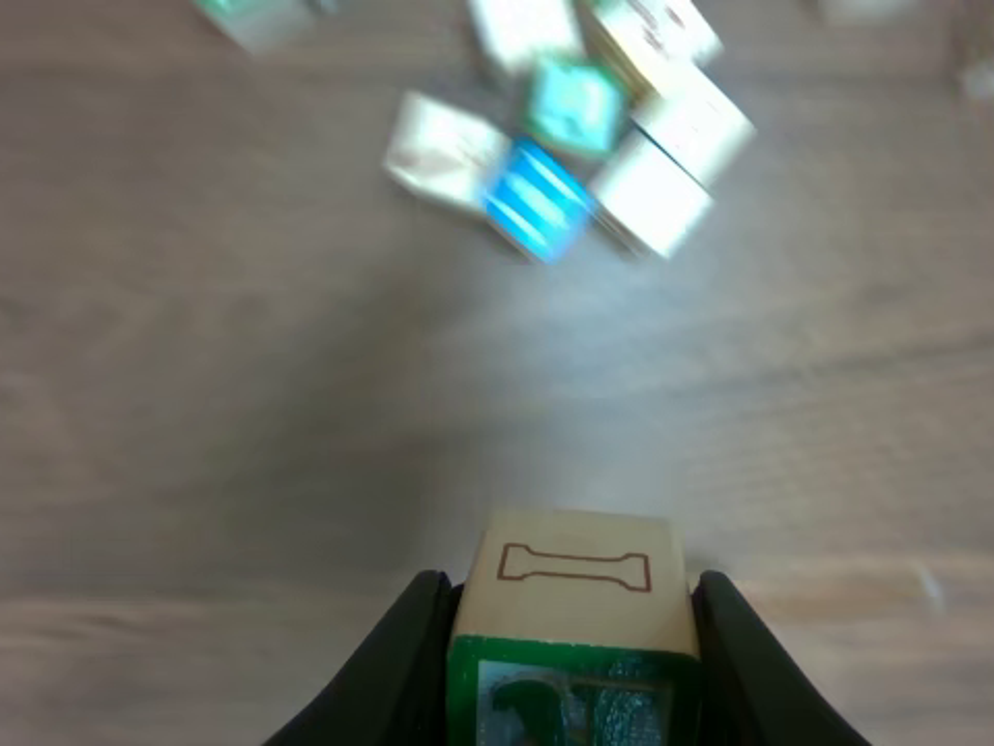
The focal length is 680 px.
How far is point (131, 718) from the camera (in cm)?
28.1
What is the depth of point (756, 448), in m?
0.295
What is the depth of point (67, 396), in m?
0.267
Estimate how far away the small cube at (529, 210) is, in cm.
24.8
